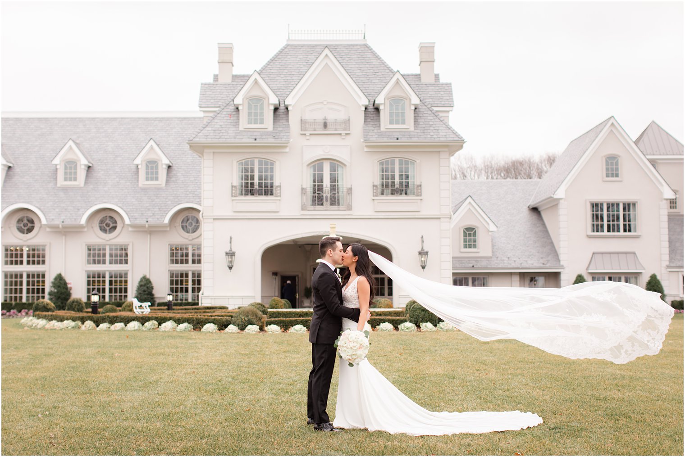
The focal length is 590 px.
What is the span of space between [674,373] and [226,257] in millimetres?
15740

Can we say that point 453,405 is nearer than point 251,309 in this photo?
Yes

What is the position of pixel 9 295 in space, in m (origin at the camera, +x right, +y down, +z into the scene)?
(-15.00, 3.01, 26.67)

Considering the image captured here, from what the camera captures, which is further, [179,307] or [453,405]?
[179,307]

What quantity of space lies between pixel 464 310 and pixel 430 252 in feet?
50.1

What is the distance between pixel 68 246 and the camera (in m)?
26.8

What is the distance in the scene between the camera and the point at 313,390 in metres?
7.00

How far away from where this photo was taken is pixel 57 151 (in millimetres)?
28812

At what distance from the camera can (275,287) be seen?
27.6 metres

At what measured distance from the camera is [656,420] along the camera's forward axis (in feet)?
24.6

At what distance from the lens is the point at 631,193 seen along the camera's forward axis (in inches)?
1055

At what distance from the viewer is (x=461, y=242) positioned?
27.1 m

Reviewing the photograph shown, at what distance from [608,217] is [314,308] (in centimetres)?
2330

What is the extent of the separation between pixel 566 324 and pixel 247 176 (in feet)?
56.3

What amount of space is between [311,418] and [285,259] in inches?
820

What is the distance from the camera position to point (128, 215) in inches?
1041

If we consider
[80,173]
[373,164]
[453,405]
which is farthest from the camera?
[80,173]

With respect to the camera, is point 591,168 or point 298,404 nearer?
point 298,404

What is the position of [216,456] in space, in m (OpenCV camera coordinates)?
(-1.31, 2.37, 6.16)

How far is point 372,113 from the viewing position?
23.4 metres

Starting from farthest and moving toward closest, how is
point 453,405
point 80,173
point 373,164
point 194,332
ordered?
point 80,173 → point 373,164 → point 194,332 → point 453,405

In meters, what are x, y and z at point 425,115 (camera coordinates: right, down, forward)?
(3.28, -4.48, 23.33)

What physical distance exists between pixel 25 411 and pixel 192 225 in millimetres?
19607
